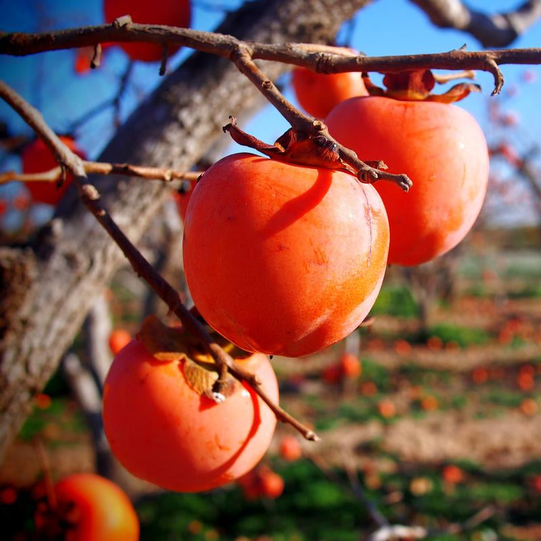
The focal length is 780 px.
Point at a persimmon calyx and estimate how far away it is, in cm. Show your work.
Location: (293, 147)
Edges: (222, 128), (354, 172)
Span in the image = √((354 - 222)² + (172 - 128)²) = 139 px
True span ≈ 5.2 cm
Depth = focal length · true span / span in the image = 780 · 5.2 / 139 = 29.2 cm
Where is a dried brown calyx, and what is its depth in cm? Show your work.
Location: (420, 86)
Edges: (365, 84), (480, 87)
Span in the image = √((480 - 365)² + (87 - 84)²) = 115 px
True span ≈ 5.5 cm
Depth = focal length · true span / span in the image = 780 · 5.5 / 115 = 37.3 cm
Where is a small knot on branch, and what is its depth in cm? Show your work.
Location: (496, 74)
Edges: (490, 58), (499, 92)
Span in the image = √((499 - 490)² + (92 - 58)²) = 35 px
True span ≈ 1.3 cm
Depth = focal length · true span / span in the image = 780 · 1.3 / 35 = 29.0 cm
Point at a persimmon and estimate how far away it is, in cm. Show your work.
Location: (284, 253)
Edges: (186, 214), (377, 291)
Span in the image = √((377 - 186)² + (291 - 214)²) = 206 px
True span ≈ 7.7 cm
Depth = focal length · true span / span in the image = 780 · 7.7 / 206 = 29.2 cm
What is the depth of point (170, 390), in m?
0.37
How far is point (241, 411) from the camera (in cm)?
37.4
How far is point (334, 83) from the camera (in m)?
0.46
